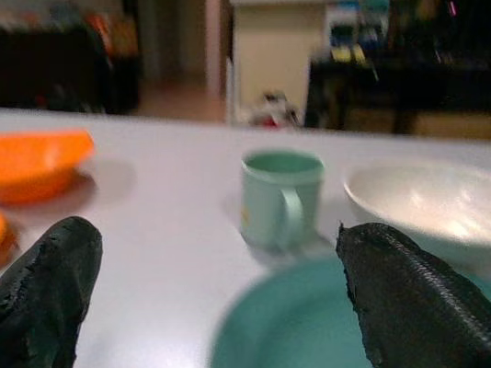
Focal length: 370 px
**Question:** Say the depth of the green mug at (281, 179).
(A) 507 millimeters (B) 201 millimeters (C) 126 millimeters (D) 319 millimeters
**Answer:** D

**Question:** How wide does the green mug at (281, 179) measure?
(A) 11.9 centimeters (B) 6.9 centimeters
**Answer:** B

